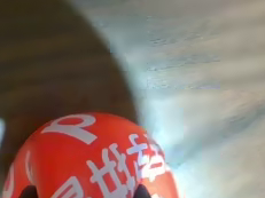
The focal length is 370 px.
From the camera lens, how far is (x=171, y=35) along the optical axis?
0.119 m

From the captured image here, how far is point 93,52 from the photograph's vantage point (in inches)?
4.44

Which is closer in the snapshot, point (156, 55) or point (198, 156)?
point (156, 55)

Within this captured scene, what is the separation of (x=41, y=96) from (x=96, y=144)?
0.033m

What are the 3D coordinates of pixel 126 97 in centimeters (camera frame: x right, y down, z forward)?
(-0.2, -0.1, 12.3)

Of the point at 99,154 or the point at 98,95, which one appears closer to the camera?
the point at 99,154

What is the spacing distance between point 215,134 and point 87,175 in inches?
2.77

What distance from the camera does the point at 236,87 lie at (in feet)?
0.444

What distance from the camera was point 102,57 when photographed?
11.5 centimetres

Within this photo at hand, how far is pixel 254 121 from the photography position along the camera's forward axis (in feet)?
0.473

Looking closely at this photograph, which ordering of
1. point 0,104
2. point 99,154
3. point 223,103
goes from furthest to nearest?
point 223,103, point 0,104, point 99,154

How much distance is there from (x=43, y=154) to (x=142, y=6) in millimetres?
53

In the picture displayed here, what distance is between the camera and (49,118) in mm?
117

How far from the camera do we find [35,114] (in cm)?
11.5

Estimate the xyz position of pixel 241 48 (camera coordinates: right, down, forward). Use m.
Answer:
(0.035, -0.017, 0.129)

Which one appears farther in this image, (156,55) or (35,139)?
(156,55)

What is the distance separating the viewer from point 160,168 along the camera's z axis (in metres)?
0.104

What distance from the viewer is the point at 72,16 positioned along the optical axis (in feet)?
0.348

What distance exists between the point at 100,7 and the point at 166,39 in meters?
0.024

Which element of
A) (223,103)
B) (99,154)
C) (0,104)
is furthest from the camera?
(223,103)

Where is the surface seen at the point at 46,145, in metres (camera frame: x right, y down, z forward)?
(-0.022, 0.012, 0.092)

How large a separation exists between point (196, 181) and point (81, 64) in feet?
0.219
